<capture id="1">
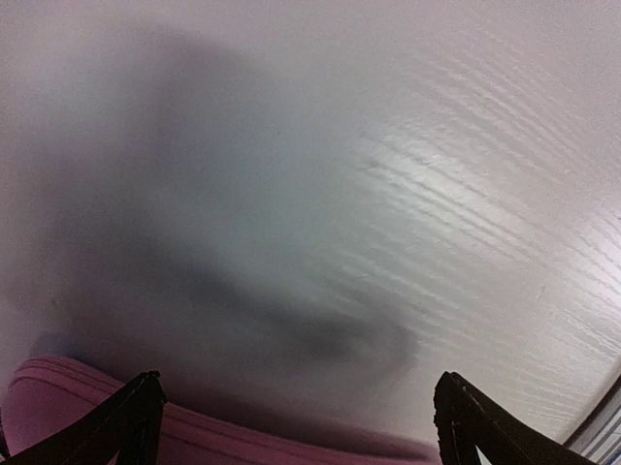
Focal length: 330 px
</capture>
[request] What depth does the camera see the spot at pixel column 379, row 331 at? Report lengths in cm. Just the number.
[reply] 10.7
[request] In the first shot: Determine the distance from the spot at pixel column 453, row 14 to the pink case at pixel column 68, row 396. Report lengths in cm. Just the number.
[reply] 20.1
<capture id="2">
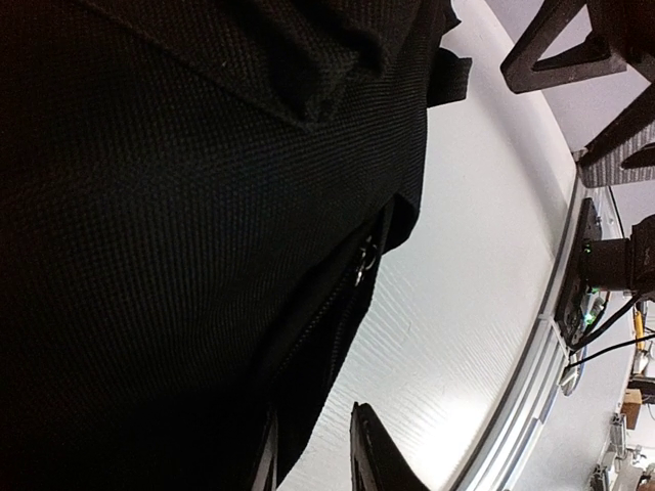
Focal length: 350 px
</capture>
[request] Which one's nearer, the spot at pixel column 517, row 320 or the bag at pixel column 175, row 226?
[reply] bag at pixel column 175, row 226
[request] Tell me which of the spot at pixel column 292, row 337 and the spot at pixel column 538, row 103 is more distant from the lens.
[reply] spot at pixel column 538, row 103
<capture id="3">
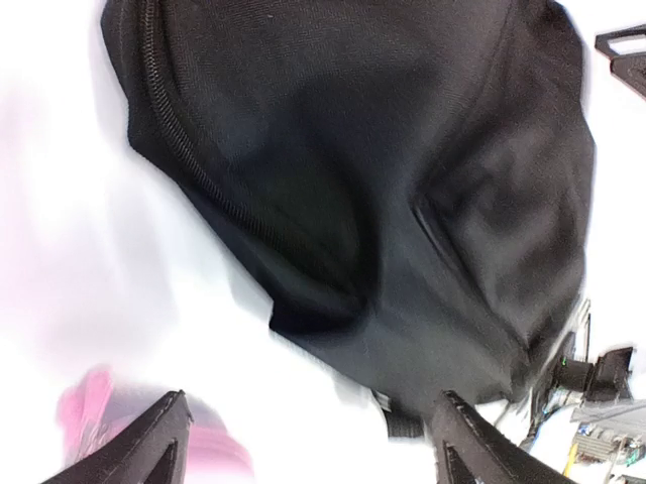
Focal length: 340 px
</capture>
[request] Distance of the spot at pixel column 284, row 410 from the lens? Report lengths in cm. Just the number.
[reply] 20.1
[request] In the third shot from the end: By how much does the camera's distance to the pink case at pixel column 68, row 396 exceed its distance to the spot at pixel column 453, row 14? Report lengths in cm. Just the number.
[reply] 2.1
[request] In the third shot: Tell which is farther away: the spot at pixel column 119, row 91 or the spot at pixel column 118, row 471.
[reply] spot at pixel column 119, row 91
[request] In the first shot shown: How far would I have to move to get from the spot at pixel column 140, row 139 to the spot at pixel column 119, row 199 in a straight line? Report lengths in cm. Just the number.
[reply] 2.1
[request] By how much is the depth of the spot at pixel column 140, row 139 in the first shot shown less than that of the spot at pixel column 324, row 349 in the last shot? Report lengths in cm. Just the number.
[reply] 5.7
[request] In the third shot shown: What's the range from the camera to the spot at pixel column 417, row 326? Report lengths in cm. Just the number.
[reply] 15.5
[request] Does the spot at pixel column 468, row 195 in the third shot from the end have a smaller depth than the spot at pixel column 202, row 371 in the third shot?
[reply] yes
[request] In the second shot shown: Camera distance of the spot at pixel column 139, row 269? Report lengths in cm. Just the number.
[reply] 5.1
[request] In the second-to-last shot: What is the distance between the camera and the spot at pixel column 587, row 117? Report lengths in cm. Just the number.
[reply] 36.9
